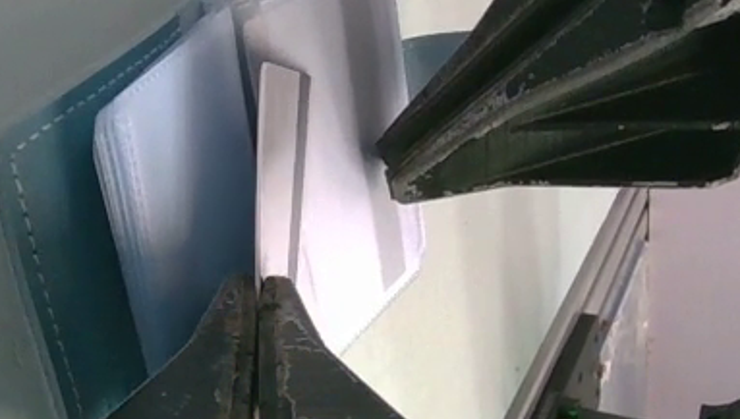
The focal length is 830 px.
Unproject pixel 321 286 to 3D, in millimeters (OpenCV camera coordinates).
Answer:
(-12, 18, 198)

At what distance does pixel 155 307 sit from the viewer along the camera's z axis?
0.138 m

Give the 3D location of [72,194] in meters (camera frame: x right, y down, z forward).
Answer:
(-0.053, -0.003, 0.142)

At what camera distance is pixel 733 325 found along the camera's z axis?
73.4 cm

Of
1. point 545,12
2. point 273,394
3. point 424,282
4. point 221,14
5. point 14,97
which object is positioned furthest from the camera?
point 424,282

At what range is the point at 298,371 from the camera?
0.321 feet

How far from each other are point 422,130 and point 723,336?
0.623 m

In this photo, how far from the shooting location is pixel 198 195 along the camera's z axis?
0.148m

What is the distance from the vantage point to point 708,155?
0.200 m

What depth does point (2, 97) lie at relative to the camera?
5.12 inches

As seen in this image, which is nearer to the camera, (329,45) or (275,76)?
(275,76)

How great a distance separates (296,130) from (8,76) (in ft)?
0.218

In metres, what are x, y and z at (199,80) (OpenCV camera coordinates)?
(-0.031, -0.024, 0.148)

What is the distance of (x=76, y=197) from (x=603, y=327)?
488 mm

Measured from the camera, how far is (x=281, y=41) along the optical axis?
6.90 inches

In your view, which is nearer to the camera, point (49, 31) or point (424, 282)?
point (49, 31)

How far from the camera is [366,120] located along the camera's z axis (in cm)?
21.2

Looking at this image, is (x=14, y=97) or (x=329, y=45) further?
(x=329, y=45)

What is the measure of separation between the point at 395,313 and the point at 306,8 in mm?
128

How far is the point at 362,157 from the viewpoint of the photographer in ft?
0.696

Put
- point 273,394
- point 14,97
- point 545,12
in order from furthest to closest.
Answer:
point 545,12 → point 14,97 → point 273,394

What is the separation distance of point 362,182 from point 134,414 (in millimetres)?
133

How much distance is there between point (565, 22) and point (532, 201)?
0.246 meters
